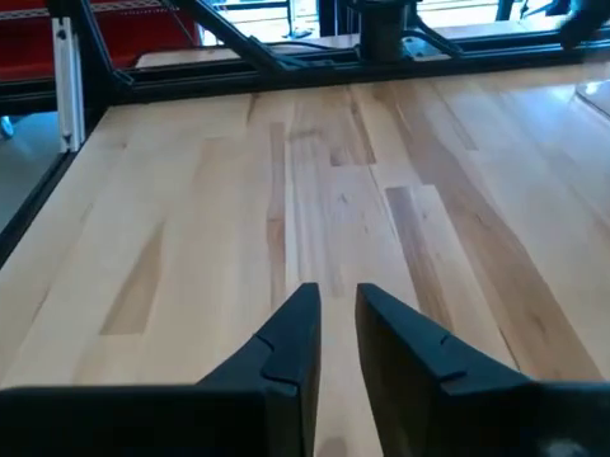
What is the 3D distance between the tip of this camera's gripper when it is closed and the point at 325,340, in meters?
0.157

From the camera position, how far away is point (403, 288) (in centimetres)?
28.4

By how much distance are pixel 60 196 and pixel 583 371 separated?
44.3 cm

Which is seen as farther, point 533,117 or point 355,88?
point 355,88

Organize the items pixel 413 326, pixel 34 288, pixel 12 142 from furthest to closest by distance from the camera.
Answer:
pixel 12 142 → pixel 34 288 → pixel 413 326

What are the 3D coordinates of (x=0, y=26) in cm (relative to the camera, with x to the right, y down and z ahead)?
(-166.6, -110.9, 222.5)

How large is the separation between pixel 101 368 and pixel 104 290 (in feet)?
0.222

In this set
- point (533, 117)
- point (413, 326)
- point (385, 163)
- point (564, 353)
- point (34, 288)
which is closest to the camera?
point (413, 326)

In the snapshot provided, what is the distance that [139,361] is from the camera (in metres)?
0.256

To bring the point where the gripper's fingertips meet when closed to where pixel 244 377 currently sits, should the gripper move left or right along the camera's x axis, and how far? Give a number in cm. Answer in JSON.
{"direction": "left", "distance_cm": 1.9}

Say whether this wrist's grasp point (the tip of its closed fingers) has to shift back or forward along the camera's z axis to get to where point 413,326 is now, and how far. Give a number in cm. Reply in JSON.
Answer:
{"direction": "back", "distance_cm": 3.1}

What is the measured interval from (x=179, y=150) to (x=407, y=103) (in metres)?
0.264

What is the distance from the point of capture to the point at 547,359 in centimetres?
23.7

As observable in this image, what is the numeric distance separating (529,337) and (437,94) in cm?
33.2

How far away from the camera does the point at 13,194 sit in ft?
1.328

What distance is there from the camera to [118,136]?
1.566 ft

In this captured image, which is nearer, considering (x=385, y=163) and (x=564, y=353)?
(x=564, y=353)

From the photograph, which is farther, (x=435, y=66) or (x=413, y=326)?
(x=435, y=66)

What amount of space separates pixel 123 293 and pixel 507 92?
0.463 m

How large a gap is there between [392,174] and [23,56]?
2.729 metres

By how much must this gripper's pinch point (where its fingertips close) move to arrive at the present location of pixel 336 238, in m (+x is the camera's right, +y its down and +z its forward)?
(0.014, -0.011, 0.216)

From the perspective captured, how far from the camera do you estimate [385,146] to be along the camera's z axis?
0.418 m

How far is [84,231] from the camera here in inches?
13.97

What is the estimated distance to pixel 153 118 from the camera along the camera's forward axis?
50.3 cm

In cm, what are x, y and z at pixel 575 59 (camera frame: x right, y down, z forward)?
(34.6, -21.8, 52.5)

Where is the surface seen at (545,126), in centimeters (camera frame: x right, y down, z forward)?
(24.8, -10.6, 42.3)

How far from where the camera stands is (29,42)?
227.8 cm
